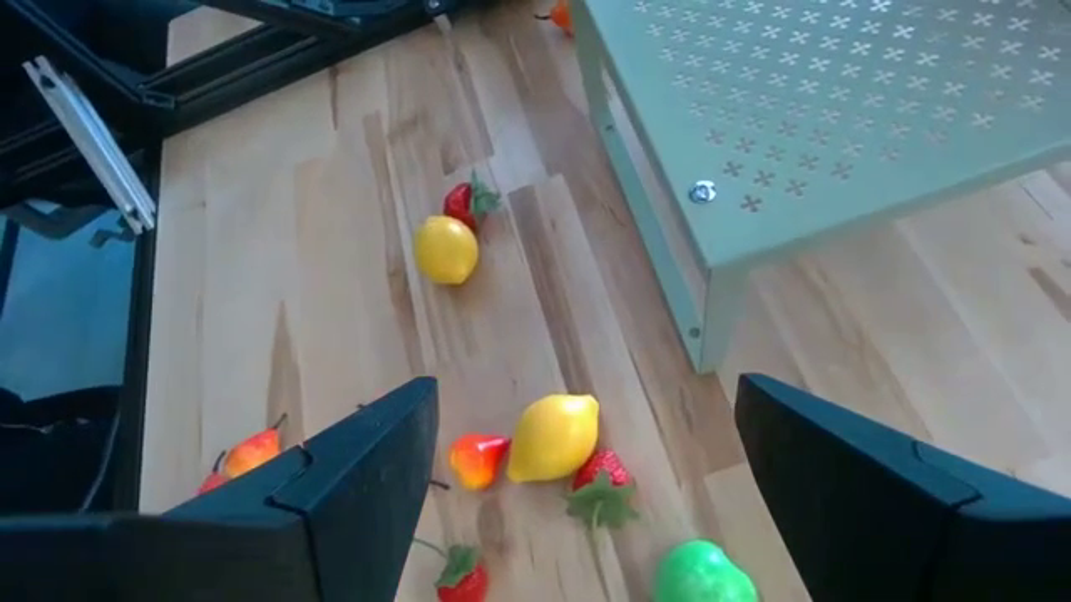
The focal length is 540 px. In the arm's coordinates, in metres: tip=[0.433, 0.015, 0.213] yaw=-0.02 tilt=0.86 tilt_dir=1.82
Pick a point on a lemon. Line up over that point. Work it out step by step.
Lemon: at (556, 437)
Spot straight below the gripper: (682, 503)
Offset right in the image: about -0.061 m
Offset up in the image: about 0.031 m
Image right, in the arm's axes = (cos(yaw), sin(yaw)) = (cos(-0.02), sin(-0.02)) = (1.000, -0.020)
Image up, in the arm's axes = (-sin(yaw), cos(yaw)) = (0.020, 1.000)
Move = offset right * image right + offset up * image up = -0.061 * (1.000, -0.020) + 0.031 * (0.020, 1.000) = (-0.060, 0.032) m
New position = tip + move = (0.433, 0.015) + (-0.060, 0.032) = (0.373, 0.047) m
Length of the move = sqrt((-0.060)^2 + 0.032^2) = 0.068 m
Lined up to begin with (within 0.02 m)? 0.068 >= 0.02, so no
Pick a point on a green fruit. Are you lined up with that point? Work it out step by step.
Green fruit: at (700, 574)
Spot straight below the gripper: (682, 503)
Offset right in the image: about 0.006 m
Offset up in the image: about -0.035 m
Image right, in the arm's axes = (cos(yaw), sin(yaw)) = (cos(-0.02), sin(-0.02)) = (1.000, -0.020)
Image up, in the arm's axes = (-sin(yaw), cos(yaw)) = (0.020, 1.000)
Move = offset right * image right + offset up * image up = 0.006 * (1.000, -0.020) + (-0.035) * (0.020, 1.000) = (0.005, -0.035) m
New position = tip + move = (0.433, 0.015) + (0.005, -0.035) = (0.438, -0.020) m
Length of the move = sqrt(0.005^2 + (-0.035)^2) = 0.035 m
Lined up (within 0.02 m)? 0.035 >= 0.02, so no
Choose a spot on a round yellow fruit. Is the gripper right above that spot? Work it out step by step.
Round yellow fruit: at (445, 251)
Spot straight below the gripper: (682, 503)
Offset right in the image: about -0.134 m
Offset up in the image: about 0.155 m
Image right, in the arm's axes = (cos(yaw), sin(yaw)) = (cos(-0.02), sin(-0.02)) = (1.000, -0.020)
Image up, in the arm's axes = (-sin(yaw), cos(yaw)) = (0.020, 1.000)
Move = offset right * image right + offset up * image up = -0.134 * (1.000, -0.020) + 0.155 * (0.020, 1.000) = (-0.131, 0.158) m
New position = tip + move = (0.433, 0.015) + (-0.131, 0.158) = (0.302, 0.173) m
Length of the move = sqrt((-0.131)^2 + 0.158^2) = 0.205 m
Lined up (within 0.02 m)? 0.205 >= 0.02, so no
